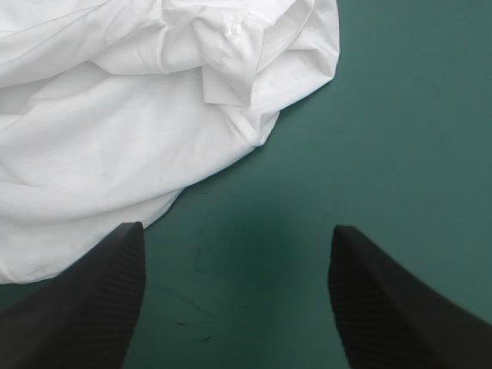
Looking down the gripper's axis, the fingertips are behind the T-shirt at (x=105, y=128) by 178 mm.
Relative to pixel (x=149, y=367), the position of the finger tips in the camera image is higher.
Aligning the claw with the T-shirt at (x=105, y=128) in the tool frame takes 91 mm to the left and 23 mm down.
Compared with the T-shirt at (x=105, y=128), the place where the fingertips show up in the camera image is lower.
